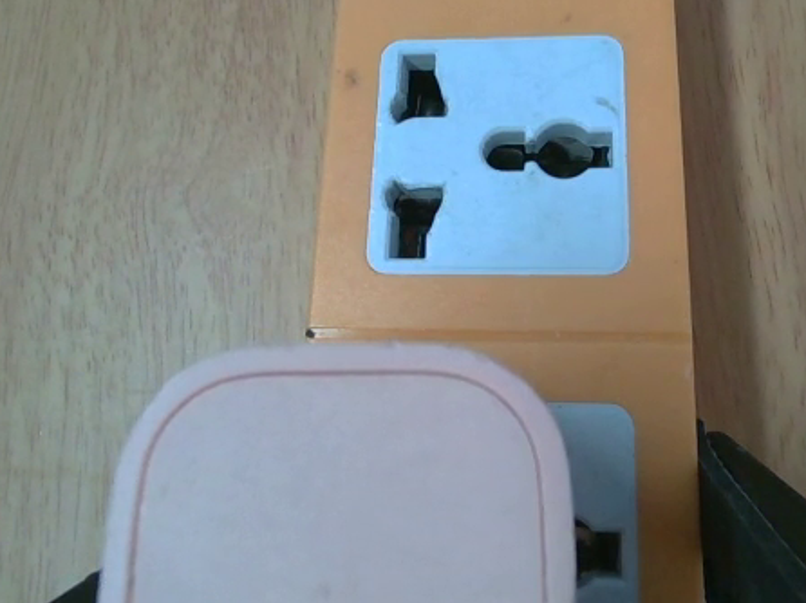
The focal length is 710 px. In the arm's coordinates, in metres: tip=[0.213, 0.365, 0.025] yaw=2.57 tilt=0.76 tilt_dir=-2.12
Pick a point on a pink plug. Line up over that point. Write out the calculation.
Pink plug: at (337, 517)
Spot straight below the gripper: (489, 473)
Error right in the picture ≈ -0.008 m
Error up in the picture ≈ -0.001 m
Picture right, in the arm's axes = (cos(yaw), sin(yaw)) = (cos(2.57), sin(2.57)) = (-0.841, 0.541)
Picture up, in the arm's axes = (-sin(yaw), cos(yaw)) = (-0.541, -0.841)
Move = error right × picture right + error up × picture up = -0.008 × (-0.841, 0.541) + (-0.001) × (-0.541, -0.841) = (0.007, -0.003) m
Goal = tip + move = (0.213, 0.365) + (0.007, -0.003) = (0.220, 0.362) m
Length of the move = √(0.007² + (-0.003)²) = 0.008 m
Lined up before moving (within 0.02 m)? 0.008 < 0.02, so yes
